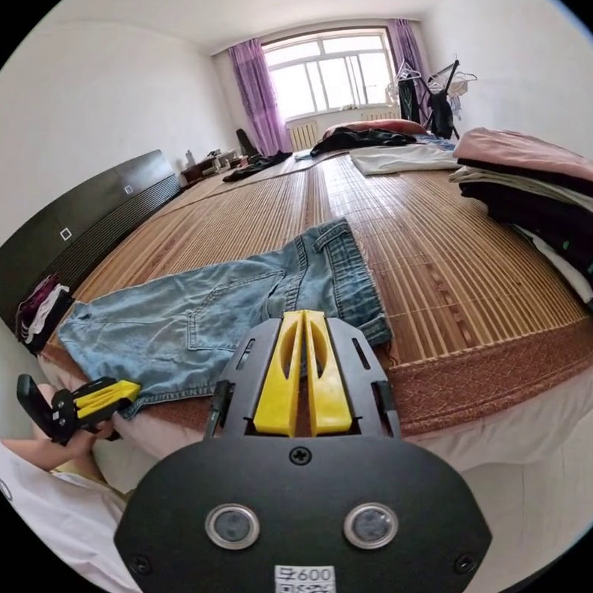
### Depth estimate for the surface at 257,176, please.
1.52 meters

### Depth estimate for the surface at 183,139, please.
2.73 meters

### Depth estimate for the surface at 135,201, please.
1.97 meters

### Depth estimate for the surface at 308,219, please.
0.68 meters

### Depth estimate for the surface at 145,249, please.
1.07 meters

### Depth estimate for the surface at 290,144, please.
4.44 meters

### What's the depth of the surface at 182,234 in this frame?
1.01 meters

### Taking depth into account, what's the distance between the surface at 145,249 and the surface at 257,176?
1.00 meters

